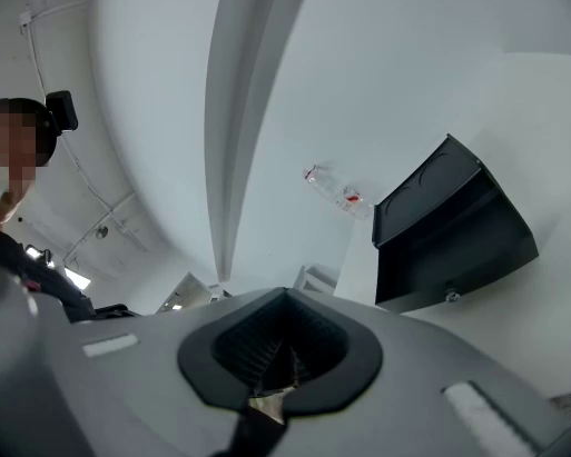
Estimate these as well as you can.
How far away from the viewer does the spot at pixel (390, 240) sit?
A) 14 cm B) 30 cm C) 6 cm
B
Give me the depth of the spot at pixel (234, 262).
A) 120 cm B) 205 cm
B
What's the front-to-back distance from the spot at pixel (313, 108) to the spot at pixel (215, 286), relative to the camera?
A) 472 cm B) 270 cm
B
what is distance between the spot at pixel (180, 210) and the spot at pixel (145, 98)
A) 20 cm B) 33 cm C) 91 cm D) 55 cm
C
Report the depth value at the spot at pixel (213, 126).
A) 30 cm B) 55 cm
B
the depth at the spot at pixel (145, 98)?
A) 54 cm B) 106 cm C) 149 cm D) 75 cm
A
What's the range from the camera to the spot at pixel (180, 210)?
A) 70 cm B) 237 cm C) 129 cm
C
